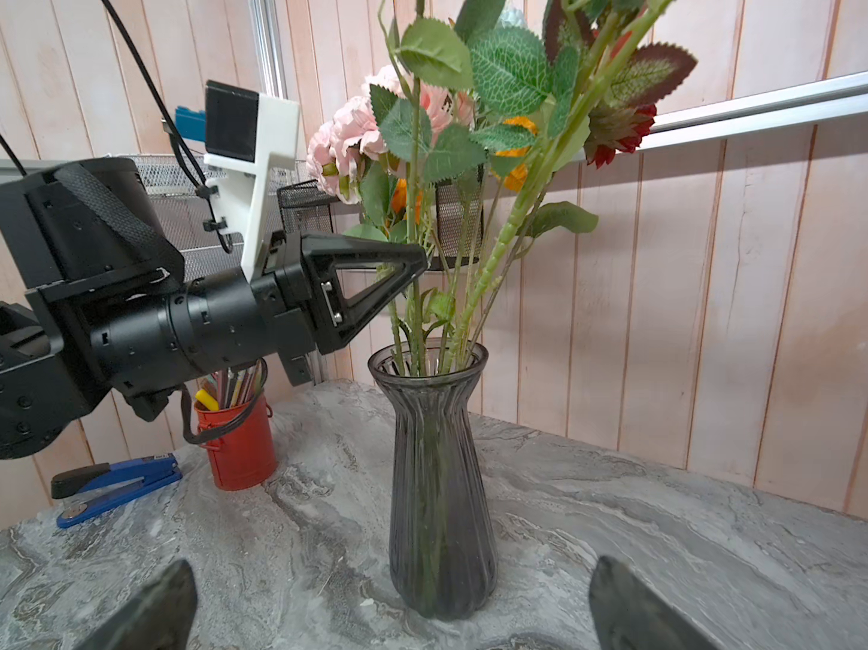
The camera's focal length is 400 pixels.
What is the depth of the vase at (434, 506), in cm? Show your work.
Physical size ~ 20.4 cm
Edges: (429, 376), (439, 618)
Size in pixels = sqrt((439 - 429)**2 + (618 - 376)**2) = 242 px
Depth = focal length * physical size / size in pixels = 400 * 20.4 / 242 = 33.7 cm
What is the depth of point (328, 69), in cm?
72.2
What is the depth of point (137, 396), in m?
0.252
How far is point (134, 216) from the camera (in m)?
0.219
